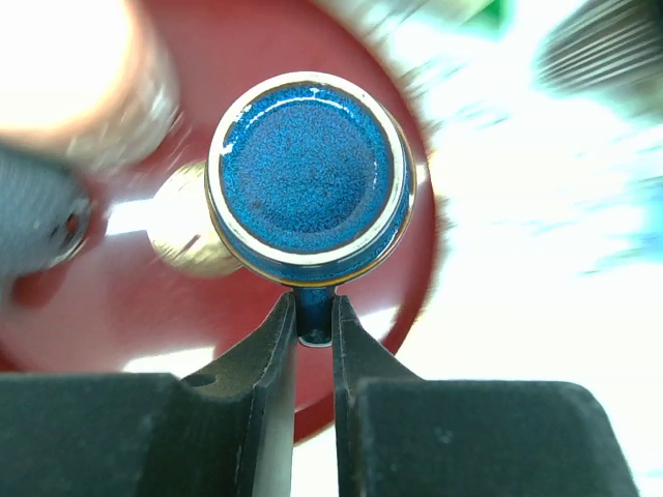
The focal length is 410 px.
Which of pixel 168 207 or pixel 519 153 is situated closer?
pixel 168 207

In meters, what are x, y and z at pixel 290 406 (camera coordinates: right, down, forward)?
(-0.012, 0.041, 0.108)

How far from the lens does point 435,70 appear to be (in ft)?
0.91

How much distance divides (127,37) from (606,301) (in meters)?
0.37

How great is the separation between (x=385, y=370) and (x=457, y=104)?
251 millimetres

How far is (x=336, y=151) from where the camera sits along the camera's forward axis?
102 millimetres

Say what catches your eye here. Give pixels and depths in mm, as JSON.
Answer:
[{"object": "blue mug", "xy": [311, 171], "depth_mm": 102}]

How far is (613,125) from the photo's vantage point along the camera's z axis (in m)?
0.31

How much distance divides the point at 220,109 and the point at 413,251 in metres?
0.15

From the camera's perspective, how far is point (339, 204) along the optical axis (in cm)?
10.2

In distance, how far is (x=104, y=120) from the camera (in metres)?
0.17

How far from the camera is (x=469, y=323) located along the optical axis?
0.987ft

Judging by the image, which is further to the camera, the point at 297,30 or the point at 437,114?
the point at 437,114

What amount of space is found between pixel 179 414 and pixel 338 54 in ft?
0.85

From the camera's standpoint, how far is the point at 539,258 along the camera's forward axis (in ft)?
1.01

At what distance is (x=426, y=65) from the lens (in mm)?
276

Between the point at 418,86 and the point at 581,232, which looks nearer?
the point at 418,86

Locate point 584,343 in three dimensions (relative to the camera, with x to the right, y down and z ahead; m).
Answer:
(0.202, 0.072, 0.324)
